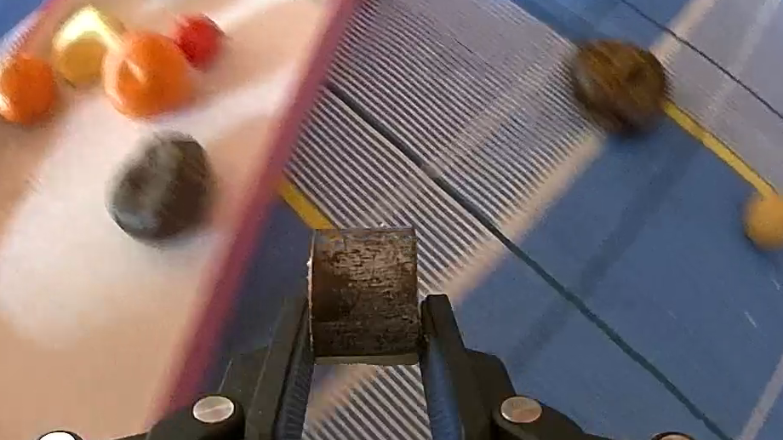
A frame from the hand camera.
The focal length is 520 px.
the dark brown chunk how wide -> About 0.9 in
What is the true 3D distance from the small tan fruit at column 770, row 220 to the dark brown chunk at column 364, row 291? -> About 7.1 in
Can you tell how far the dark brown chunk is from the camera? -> About 4.3 in
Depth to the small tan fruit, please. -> About 6.7 in
